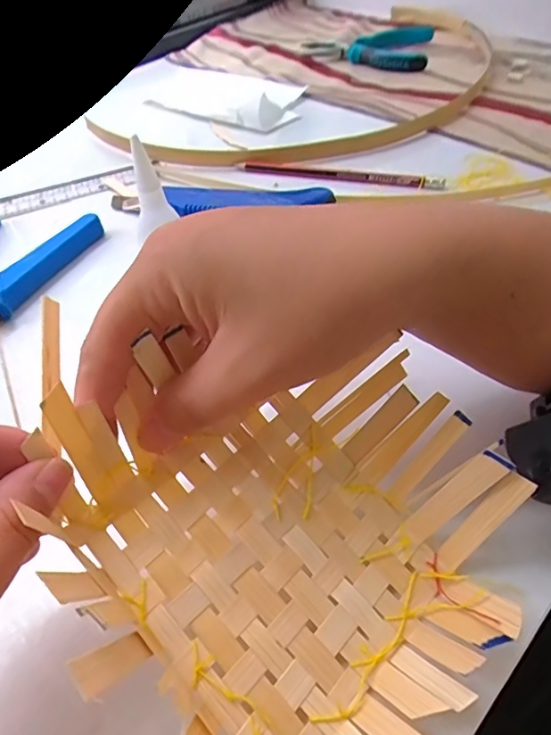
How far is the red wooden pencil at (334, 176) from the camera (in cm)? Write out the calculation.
Opposite edges: (244, 165), (447, 185)
Actual size parallel to the image plane ≈ 16.0 cm
Apparent size = √((447 - 244)² + (185 - 165)²) = 204 px
Focal length ≈ 500 px
Depth = focal length × actual size / apparent size = 500 × 16.0 / 204 = 39.2 cm
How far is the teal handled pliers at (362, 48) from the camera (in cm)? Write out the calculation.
Opposite edges: (302, 43), (427, 43)
Actual size parallel to the image plane ≈ 14.1 cm
Apparent size = 427 - 302 = 125 px
Depth = focal length × actual size / apparent size = 500 × 14.1 / 125 = 56.4 cm
